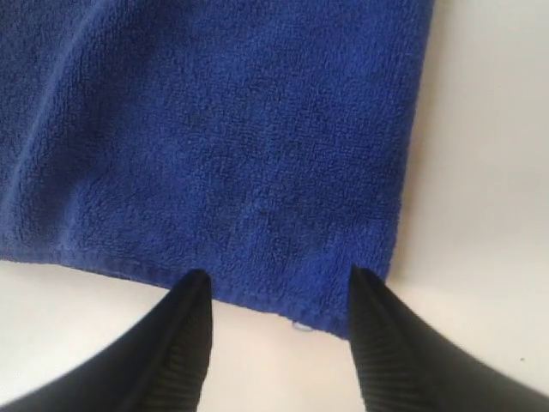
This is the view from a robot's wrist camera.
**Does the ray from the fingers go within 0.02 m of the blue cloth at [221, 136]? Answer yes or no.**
no

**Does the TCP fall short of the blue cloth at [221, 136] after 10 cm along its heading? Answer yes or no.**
no

